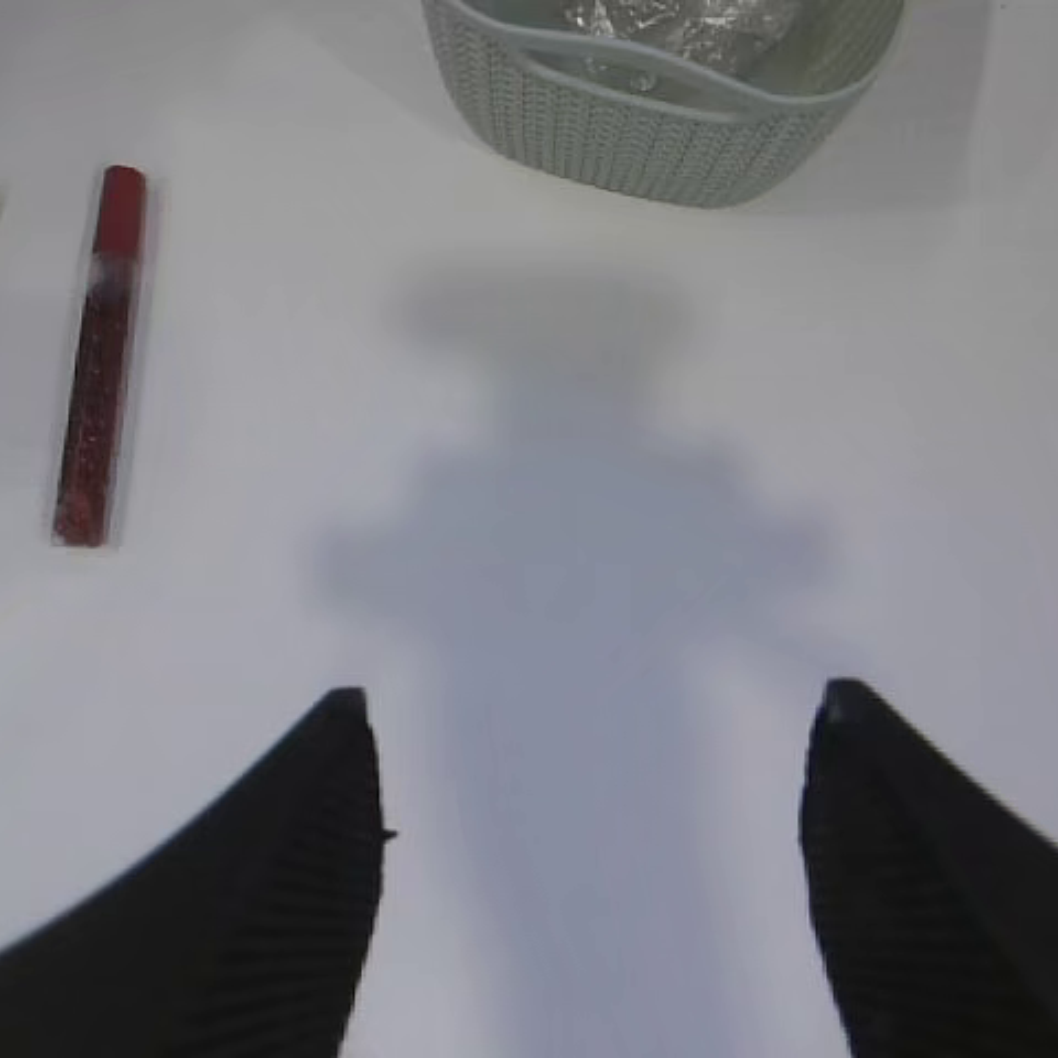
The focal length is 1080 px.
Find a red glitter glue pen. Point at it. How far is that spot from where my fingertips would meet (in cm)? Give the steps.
Where the fingertips would meet: at (589, 714), depth ~ 12.1 cm
Red glitter glue pen: at (102, 351), depth ~ 35.6 cm
Forward = object depth - fingertip depth = 35.6 - 12.1 = 23.5 cm
Right of the fingertips ~ -16.1 cm
Down from the fingertips ~ -7.0 cm
Straight-line distance = sqrt(forward**2 + right**2 + down**2) = sqrt(23.5**2 + (-16.1)**2 + (-7.0)**2) = 29.3 cm
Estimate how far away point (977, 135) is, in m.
0.427
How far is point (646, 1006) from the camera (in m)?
0.336
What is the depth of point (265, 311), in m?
0.375
